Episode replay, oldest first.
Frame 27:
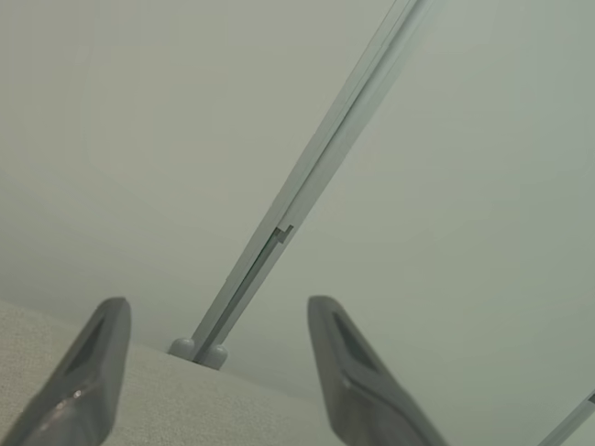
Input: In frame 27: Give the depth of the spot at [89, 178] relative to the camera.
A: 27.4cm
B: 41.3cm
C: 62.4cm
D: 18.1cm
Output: C: 62.4cm
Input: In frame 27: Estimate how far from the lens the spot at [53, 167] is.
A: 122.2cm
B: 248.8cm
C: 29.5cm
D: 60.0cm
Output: D: 60.0cm
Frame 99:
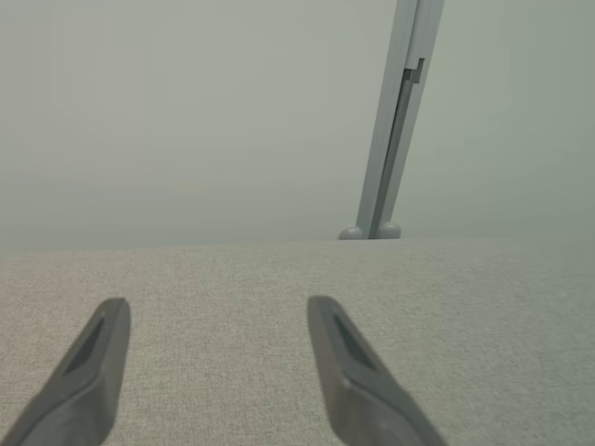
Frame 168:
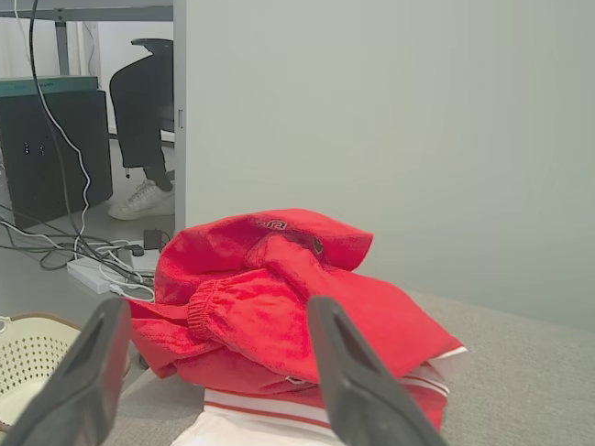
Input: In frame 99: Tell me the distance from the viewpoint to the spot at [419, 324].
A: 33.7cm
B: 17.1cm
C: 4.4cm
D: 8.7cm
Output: A: 33.7cm
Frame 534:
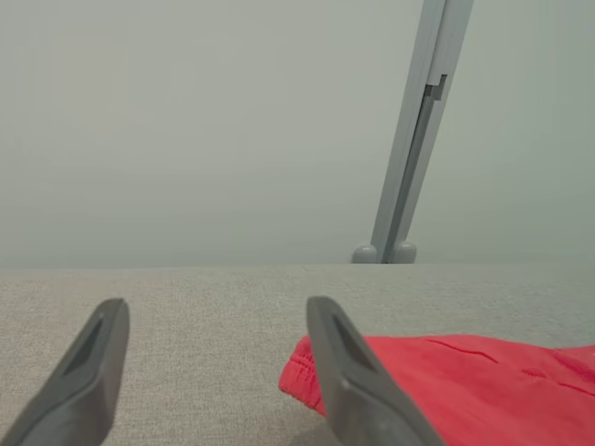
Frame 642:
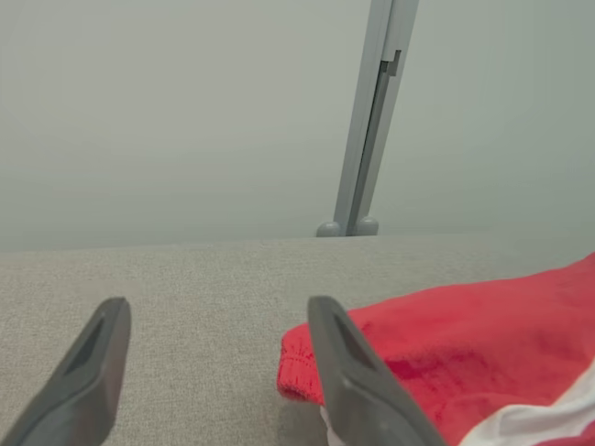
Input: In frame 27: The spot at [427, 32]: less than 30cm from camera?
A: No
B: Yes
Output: A: No
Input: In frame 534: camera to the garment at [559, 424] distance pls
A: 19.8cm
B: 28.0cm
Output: A: 19.8cm
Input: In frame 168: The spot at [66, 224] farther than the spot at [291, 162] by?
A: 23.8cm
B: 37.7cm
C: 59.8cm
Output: C: 59.8cm
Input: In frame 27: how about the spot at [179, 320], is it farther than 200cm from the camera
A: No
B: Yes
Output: A: No
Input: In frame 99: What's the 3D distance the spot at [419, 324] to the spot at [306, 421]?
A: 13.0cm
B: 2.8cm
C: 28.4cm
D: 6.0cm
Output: A: 13.0cm
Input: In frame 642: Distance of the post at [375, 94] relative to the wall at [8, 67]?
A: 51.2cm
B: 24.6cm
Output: A: 51.2cm
